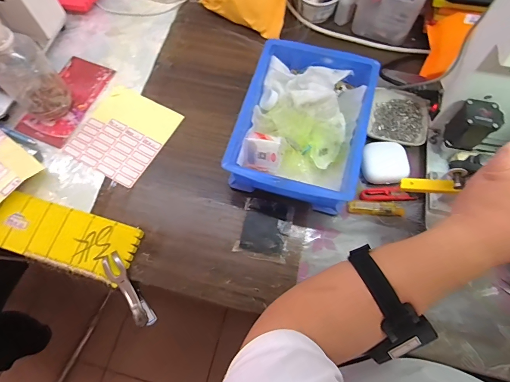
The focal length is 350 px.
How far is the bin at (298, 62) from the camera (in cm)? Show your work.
Edge pixels: (323, 47), (283, 195)
Physical size parallel to the image plane: about 23.2 cm
Size in the image = sqrt((323 - 283)^2 + (195 - 47)^2) = 153 px
Depth = focal length * physical size / size in the image = 350 * 23.2 / 153 = 53.1 cm
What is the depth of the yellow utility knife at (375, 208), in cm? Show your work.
Edge pixels: (347, 207), (404, 210)
Physical size parallel to the image plane: about 8.3 cm
Size in the image = sqrt((404 - 347)^2 + (210 - 207)^2) = 57 px
Depth = focal length * physical size / size in the image = 350 * 8.3 / 57 = 51.0 cm
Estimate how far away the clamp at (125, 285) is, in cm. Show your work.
Edge pixels: (107, 255), (149, 326)
Physical size parallel to the image plane: about 11.3 cm
Size in the image = sqrt((149 - 107)^2 + (326 - 255)^2) = 82 px
Depth = focal length * physical size / size in the image = 350 * 11.3 / 82 = 48.2 cm
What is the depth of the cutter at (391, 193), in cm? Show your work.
Edge pixels: (359, 198), (415, 197)
Physical size parallel to the image plane: about 8.3 cm
Size in the image = sqrt((415 - 359)^2 + (198 - 197)^2) = 56 px
Depth = focal length * physical size / size in the image = 350 * 8.3 / 56 = 51.9 cm
